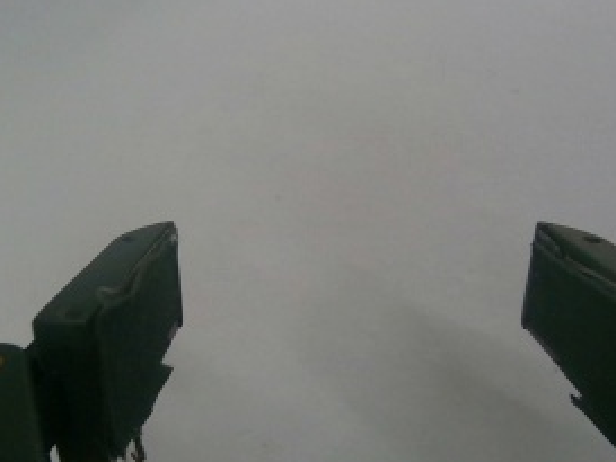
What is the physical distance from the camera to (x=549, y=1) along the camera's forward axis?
195 mm

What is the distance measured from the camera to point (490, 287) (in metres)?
0.14

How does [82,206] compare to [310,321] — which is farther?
[82,206]

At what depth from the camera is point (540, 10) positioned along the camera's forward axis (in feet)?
0.63

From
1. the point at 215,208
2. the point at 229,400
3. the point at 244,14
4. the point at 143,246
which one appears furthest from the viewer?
the point at 244,14

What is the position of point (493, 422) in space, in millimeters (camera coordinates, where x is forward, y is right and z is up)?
(121, 46, -47)

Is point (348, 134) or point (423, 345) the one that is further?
point (348, 134)

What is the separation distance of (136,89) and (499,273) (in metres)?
0.15

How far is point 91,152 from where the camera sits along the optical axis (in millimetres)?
173

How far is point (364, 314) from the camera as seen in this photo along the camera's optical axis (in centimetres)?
13.6

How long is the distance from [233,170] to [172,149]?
0.03 meters

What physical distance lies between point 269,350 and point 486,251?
69 millimetres

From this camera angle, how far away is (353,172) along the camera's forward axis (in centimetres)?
16.0

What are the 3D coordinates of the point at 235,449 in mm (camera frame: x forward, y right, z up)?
(122, -18, -54)

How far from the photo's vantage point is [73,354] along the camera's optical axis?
6.7 cm

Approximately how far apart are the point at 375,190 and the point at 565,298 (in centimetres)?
8.0

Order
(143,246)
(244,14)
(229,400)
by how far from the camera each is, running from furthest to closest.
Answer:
(244,14) → (229,400) → (143,246)

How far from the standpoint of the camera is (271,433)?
0.403 ft

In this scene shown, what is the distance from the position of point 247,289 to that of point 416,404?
0.06m

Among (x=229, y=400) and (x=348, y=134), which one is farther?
(x=348, y=134)

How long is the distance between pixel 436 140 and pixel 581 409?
0.294 feet

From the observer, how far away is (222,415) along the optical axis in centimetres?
12.6

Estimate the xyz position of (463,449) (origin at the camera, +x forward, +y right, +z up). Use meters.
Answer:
(0.118, 0.038, -0.053)
